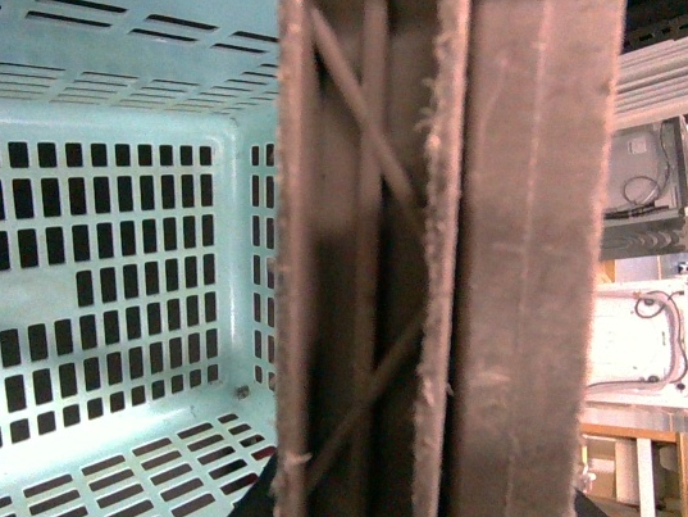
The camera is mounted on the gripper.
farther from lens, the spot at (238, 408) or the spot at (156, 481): the spot at (238, 408)
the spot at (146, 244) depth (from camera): 32 cm
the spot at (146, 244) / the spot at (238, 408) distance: 14 cm
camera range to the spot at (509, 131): 8 cm
